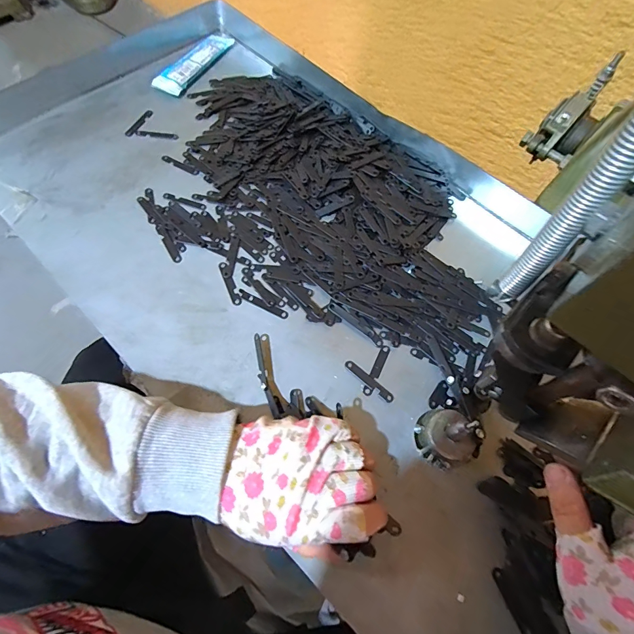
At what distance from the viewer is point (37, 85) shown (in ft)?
1.541

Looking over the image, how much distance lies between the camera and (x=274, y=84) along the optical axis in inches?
19.79

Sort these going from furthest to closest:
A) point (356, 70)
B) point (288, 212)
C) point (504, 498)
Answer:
point (356, 70), point (288, 212), point (504, 498)

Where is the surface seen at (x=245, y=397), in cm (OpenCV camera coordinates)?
(-6.2, 7.0, 32.3)

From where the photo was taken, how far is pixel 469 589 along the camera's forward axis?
0.895 ft

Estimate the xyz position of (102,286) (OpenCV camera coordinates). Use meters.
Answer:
(-0.209, -0.030, 0.363)

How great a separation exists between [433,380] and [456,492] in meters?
0.093

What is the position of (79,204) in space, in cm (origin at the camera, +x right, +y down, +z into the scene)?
(-26.1, -12.4, 41.0)

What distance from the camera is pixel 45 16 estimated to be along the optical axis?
1.832 m

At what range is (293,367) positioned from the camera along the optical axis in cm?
33.9

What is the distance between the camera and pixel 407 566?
278 millimetres

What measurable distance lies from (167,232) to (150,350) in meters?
0.132

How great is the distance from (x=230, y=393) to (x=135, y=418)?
0.091 m

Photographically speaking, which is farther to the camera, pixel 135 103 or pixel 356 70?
pixel 356 70

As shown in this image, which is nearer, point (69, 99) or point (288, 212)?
point (288, 212)

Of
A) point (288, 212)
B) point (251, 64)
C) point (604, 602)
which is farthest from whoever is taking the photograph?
point (251, 64)

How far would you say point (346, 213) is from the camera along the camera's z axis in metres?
0.407

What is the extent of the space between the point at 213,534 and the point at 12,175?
50.7cm

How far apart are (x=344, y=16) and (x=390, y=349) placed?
1347mm

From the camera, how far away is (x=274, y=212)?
0.407 meters

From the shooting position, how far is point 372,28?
1.188 meters

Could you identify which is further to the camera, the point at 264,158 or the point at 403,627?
the point at 264,158

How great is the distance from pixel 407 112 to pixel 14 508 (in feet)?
4.789
